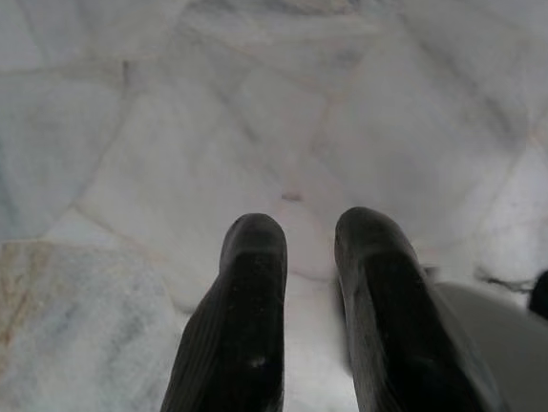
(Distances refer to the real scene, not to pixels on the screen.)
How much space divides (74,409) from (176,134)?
0.520 meters

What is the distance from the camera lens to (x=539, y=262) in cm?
61.7

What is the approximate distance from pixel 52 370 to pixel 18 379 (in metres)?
0.068

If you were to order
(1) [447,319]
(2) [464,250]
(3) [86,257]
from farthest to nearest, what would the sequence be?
(3) [86,257] → (2) [464,250] → (1) [447,319]

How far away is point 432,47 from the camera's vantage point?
26.02 inches

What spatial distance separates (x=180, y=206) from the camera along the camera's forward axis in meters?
0.686

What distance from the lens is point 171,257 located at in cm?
68.1

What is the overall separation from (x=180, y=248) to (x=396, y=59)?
1.632 ft

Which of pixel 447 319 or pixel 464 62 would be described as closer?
pixel 447 319

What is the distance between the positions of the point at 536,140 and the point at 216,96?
551mm

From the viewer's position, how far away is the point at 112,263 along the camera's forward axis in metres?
0.692

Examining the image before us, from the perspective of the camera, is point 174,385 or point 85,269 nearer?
point 174,385

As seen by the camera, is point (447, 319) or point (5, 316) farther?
point (5, 316)

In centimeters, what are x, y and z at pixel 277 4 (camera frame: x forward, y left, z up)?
(69.6, -0.6, 36.1)

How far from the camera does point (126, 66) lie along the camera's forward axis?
0.723 m

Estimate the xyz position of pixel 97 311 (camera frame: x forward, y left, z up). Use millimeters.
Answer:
(689, 314, -187)

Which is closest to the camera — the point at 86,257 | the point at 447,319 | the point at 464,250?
the point at 447,319

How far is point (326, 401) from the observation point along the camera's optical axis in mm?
640

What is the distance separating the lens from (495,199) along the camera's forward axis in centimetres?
63.2

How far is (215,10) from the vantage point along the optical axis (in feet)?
2.324

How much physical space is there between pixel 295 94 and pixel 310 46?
90 mm

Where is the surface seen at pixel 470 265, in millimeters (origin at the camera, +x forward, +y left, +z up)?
(628, -325, -98)

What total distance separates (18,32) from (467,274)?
0.979 m
